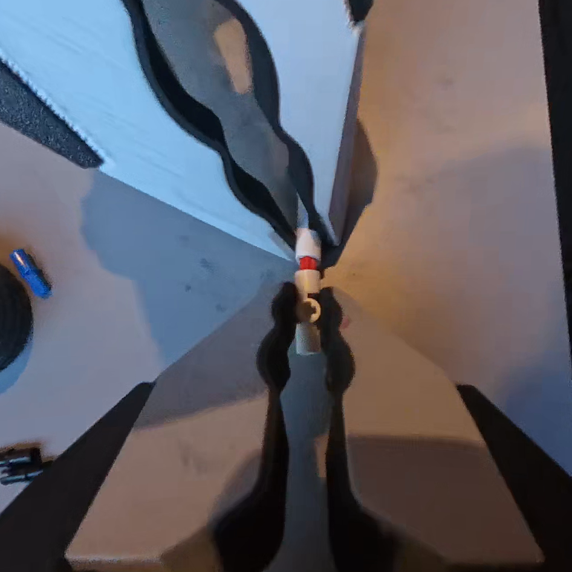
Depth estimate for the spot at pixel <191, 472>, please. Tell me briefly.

Roughly 7.4 centimetres from the viewpoint.

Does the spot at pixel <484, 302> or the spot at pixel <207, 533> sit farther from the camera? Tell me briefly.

It would be the spot at pixel <484, 302>.

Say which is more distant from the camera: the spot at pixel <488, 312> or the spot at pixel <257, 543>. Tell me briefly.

The spot at pixel <488, 312> is deeper.

